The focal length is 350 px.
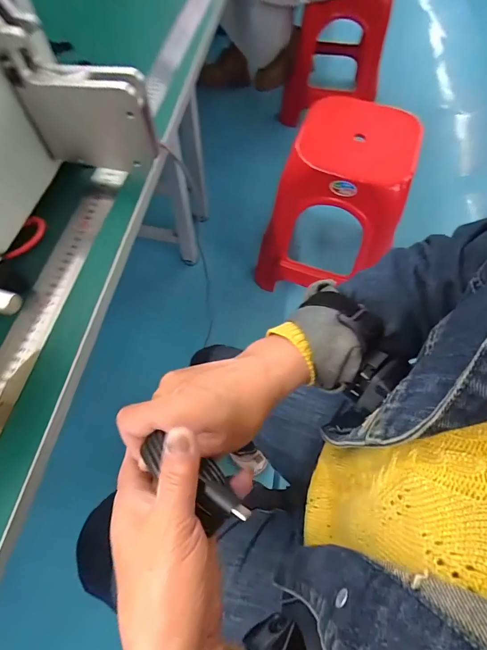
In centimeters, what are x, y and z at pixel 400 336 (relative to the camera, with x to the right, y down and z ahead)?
(12.6, 0.9, 28.4)

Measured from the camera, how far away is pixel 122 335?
1541 millimetres

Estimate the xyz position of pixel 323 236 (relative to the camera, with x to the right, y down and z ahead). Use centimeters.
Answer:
(29.4, -32.3, 130.2)

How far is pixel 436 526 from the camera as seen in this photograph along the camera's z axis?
16.0 centimetres

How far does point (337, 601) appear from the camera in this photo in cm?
15.8

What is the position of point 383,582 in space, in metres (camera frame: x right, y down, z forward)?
(0.056, 0.103, 0.142)

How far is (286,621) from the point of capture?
21.0 centimetres

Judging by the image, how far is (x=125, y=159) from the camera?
1.217ft

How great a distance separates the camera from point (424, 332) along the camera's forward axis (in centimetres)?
28.1

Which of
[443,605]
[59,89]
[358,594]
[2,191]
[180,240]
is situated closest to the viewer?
[443,605]

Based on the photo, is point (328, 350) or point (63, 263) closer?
point (328, 350)

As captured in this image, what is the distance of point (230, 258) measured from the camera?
135.9cm

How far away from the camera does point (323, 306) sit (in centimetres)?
28.1

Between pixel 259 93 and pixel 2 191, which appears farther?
pixel 259 93

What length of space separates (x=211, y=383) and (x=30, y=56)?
0.340 metres

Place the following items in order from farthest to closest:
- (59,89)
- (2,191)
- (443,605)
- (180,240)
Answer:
(180,240) → (2,191) → (59,89) → (443,605)

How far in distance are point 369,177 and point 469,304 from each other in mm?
1014

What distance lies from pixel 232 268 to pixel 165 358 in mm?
569

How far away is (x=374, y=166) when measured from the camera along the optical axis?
1033mm

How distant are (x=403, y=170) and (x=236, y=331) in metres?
0.869

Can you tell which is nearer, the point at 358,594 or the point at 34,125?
the point at 358,594

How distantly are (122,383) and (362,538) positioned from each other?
157.3 centimetres

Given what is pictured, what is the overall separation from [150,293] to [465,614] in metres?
1.412
